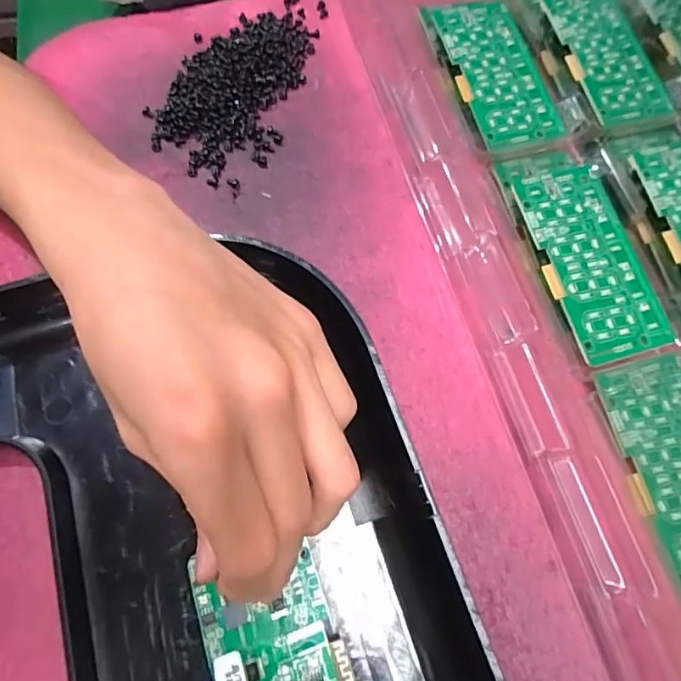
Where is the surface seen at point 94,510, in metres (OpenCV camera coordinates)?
(-0.104, 0.068, 0.223)

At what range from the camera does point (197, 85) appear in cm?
26.9

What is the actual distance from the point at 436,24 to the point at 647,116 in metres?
0.13

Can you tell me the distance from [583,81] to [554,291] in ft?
0.44

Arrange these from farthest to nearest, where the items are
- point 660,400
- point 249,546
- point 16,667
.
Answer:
point 660,400 > point 16,667 > point 249,546

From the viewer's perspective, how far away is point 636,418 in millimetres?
252

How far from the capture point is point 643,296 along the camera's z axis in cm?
25.8

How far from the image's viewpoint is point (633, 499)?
24.7 cm

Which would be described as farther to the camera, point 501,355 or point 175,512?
point 501,355

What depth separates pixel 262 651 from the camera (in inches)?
8.41

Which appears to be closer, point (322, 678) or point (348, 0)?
point (322, 678)

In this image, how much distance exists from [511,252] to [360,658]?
18.9cm

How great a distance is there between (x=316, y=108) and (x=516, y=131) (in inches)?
4.43

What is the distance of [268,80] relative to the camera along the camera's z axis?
0.28m

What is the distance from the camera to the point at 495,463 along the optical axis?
9.80 inches

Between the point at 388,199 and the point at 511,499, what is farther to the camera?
the point at 388,199

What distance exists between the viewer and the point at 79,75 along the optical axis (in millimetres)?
271

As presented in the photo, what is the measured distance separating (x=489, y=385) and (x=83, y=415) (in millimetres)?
187

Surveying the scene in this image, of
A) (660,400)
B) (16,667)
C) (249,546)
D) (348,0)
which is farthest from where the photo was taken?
(348,0)

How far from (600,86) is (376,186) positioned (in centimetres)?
14.2

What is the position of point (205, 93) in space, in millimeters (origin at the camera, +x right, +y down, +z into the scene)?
(-77, -142, 268)

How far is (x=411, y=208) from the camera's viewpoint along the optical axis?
27.3 cm

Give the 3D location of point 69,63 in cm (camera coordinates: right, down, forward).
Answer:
(-16.3, -16.7, 27.3)
